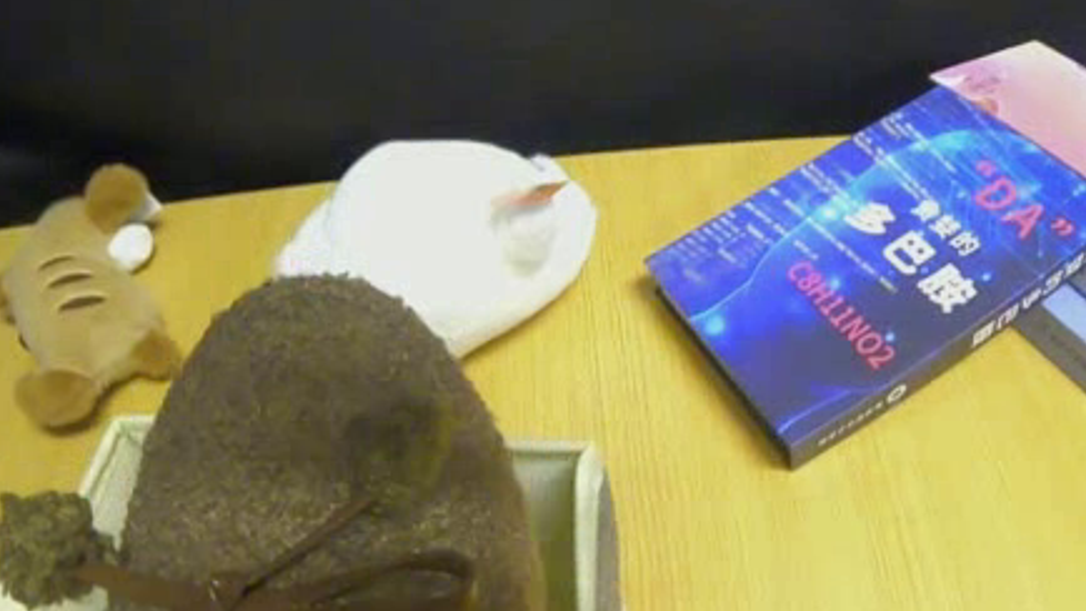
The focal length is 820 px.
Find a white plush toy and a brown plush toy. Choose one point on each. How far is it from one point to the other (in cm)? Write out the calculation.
White plush toy: at (451, 221), depth ~ 44.6 cm
Brown plush toy: at (83, 314), depth ~ 51.2 cm
Gap across the image ~ 26.9 cm
Depth gap = 51.2 - 44.6 = 6.6 cm
Total distance = sqrt(gap across the image**2 + depth gap**2) = sqrt(26.9**2 + 6.6**2) = 27.7 cm
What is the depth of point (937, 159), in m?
0.479
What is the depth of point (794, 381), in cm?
42.5
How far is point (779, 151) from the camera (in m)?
0.640
